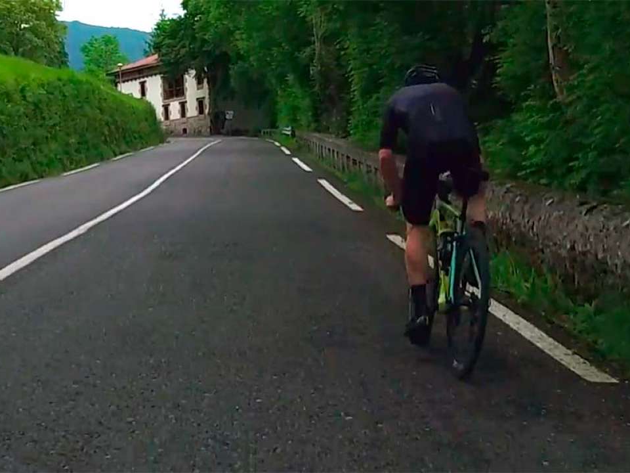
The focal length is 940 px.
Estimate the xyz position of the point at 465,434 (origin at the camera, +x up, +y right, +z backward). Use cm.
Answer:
(-93, 71, -440)

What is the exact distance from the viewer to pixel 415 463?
4.03 meters

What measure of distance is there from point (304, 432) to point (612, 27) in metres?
5.42

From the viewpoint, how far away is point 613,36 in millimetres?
8192

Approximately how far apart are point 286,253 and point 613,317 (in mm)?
4667

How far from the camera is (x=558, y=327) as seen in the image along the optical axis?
6758mm

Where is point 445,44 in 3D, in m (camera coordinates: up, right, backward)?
(3.58, 2.44, -17.53)

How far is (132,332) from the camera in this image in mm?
6550

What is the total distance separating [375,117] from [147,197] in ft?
19.9

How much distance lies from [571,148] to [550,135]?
1.10 ft

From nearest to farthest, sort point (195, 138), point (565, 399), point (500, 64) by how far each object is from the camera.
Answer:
point (565, 399) < point (500, 64) < point (195, 138)

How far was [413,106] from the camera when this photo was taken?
553 cm

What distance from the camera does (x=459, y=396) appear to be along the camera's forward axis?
16.4 ft

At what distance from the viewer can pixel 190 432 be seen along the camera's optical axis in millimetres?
4440

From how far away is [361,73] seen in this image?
71.9 feet

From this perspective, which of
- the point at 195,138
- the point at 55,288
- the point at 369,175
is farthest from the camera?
the point at 195,138

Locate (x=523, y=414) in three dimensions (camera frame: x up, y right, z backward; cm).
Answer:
(-89, 104, -470)

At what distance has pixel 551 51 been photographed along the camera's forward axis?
35.6 feet

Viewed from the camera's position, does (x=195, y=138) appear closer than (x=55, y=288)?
No

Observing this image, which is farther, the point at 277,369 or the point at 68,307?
the point at 68,307

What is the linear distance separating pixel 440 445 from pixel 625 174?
4.80 m

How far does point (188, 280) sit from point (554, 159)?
153 inches
